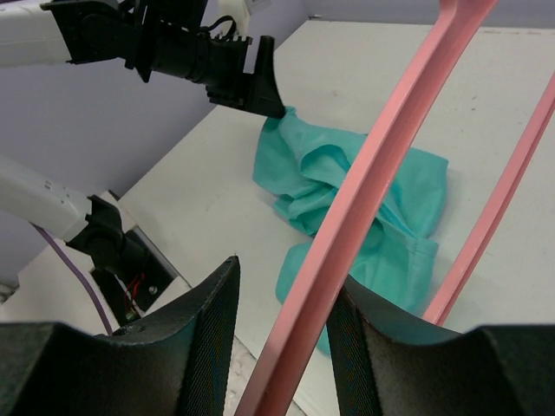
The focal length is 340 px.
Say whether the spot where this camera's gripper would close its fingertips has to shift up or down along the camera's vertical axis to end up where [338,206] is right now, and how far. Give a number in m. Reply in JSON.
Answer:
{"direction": "up", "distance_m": 0.020}

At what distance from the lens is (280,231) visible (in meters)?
0.546

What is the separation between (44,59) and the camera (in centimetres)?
36.3

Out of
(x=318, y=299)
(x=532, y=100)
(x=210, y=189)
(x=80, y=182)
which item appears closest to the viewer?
(x=318, y=299)

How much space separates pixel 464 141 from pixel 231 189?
1.320 ft

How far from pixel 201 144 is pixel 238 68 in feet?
1.213

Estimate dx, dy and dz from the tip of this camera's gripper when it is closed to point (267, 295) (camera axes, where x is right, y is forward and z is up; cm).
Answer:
(-2.3, 33.8, -10.0)

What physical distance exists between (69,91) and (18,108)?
3.82 inches

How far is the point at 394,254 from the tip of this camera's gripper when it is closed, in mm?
299

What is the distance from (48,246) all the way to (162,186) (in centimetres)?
31.6

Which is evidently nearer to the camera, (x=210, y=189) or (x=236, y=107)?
(x=236, y=107)

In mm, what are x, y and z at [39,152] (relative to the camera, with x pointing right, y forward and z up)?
(-512, 704, 128)

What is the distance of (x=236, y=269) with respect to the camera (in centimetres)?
13.4

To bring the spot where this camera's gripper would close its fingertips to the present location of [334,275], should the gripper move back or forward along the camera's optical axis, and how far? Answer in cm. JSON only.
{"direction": "back", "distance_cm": 4.4}

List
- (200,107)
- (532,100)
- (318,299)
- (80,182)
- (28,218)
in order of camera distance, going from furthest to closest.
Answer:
(200,107)
(80,182)
(532,100)
(28,218)
(318,299)

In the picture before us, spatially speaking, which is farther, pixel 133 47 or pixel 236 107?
pixel 236 107

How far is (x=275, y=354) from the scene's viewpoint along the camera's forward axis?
0.097m

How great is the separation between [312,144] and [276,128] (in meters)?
0.078

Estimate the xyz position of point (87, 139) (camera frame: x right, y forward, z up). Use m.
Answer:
(-0.440, 0.753, 0.164)

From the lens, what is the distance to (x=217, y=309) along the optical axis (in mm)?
98

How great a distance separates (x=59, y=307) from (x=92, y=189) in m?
0.284

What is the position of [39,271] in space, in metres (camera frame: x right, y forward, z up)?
(-0.543, 0.747, -0.129)

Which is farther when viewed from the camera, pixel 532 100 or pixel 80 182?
pixel 80 182

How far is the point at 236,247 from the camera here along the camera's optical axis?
56.4 centimetres

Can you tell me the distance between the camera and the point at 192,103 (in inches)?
34.47

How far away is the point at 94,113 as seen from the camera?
73.9cm

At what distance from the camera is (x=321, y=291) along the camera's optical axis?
104 mm
